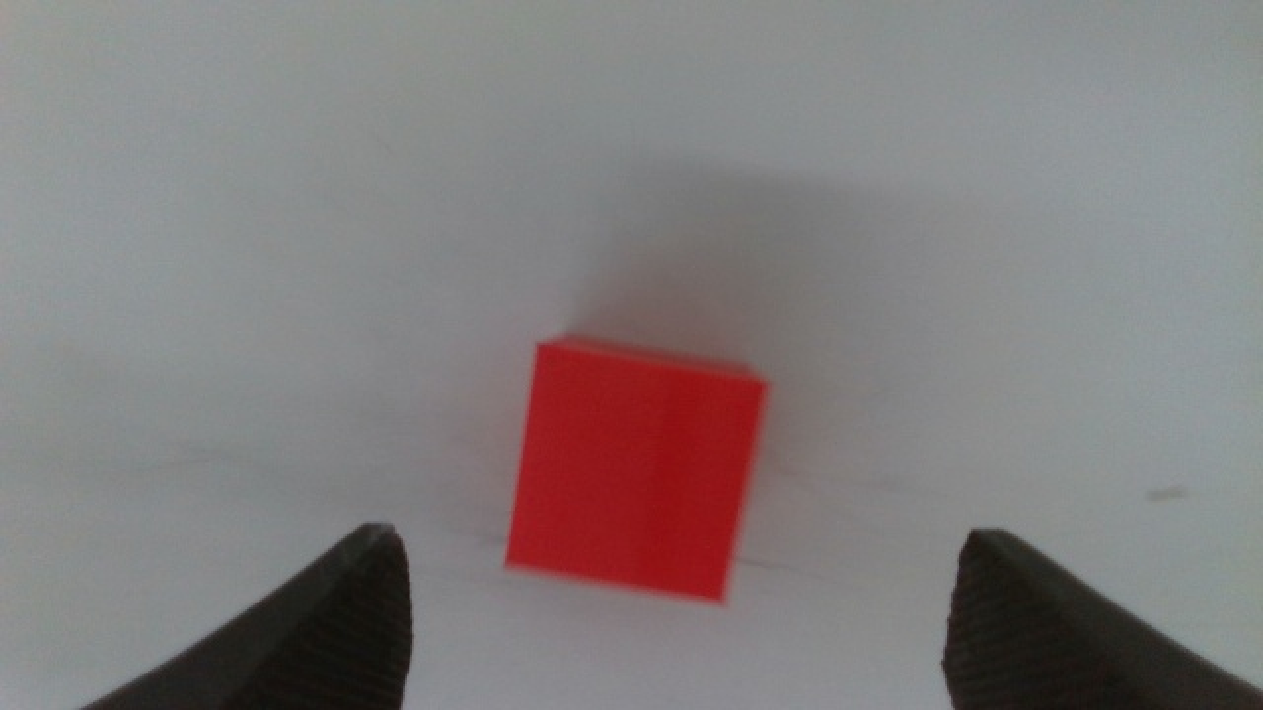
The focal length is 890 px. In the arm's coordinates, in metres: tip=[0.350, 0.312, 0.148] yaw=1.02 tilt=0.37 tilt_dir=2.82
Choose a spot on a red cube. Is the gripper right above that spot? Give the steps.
Red cube: pixel (642, 421)
Going straight down, the gripper lands at: (690, 515)
Offset right in the picture ~ -0.009 m
Offset up in the picture ~ 0.019 m
Picture right, in the arm's axes = (cos(yaw), sin(yaw)) = (cos(1.02), sin(1.02)) = (0.523, 0.852)
Picture up, in the arm's axes = (-sin(yaw), cos(yaw)) = (-0.852, 0.523)
Move = offset right * picture right + offset up * picture up = -0.009 * (0.523, 0.852) + 0.019 * (-0.852, 0.523) = (-0.021, 0.002) m
Goal = tip + move = (0.350, 0.312) + (-0.021, 0.002) = (0.329, 0.314) m
Distance to move = sqrt((-0.021)**2 + 0.002**2) = 0.021 m
Lined up (within 0.02 m)? 0.021 >= 0.02, so no
